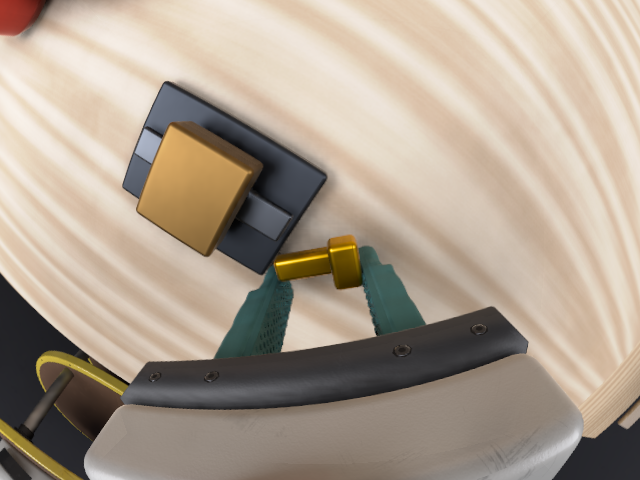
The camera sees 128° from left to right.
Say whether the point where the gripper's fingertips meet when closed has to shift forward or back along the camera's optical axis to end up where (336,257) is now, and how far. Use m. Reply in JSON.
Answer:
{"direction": "back", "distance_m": 0.048}

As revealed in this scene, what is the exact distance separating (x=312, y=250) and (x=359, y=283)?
30 millimetres

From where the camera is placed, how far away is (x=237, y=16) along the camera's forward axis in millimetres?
131

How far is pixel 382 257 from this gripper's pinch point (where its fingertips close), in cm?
4.2

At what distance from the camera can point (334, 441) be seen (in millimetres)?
42

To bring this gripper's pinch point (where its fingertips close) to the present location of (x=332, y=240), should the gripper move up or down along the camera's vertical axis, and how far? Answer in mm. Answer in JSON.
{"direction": "up", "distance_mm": 21}

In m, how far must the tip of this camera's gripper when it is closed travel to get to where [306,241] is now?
0.023

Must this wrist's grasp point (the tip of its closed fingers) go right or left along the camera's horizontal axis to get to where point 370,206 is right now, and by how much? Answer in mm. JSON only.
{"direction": "right", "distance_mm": 29}

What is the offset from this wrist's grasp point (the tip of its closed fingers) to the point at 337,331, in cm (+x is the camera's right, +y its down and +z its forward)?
(1.1, 5.1, 3.3)

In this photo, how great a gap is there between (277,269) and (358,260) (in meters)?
0.043

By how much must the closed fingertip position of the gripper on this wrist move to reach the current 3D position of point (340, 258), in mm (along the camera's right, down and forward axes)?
(7, -12, -48)

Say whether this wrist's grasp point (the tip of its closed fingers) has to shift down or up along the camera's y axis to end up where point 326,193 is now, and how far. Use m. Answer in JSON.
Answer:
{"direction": "up", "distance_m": 0.050}

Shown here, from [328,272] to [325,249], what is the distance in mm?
12

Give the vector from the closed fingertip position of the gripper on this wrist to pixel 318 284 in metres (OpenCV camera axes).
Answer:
(-0.004, 0.011, 0.016)

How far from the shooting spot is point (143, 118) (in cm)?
15.5

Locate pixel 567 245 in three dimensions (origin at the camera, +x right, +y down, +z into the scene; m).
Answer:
(0.218, 0.005, 0.185)

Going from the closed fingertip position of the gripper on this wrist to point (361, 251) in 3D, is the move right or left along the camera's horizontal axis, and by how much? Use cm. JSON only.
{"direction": "right", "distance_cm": 2.2}

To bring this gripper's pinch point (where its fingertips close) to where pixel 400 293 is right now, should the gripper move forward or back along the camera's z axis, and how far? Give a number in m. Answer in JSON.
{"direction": "back", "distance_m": 0.073}

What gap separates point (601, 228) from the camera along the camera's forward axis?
0.583ft

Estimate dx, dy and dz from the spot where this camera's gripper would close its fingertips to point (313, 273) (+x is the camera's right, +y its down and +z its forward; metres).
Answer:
(-0.006, -0.003, -0.036)
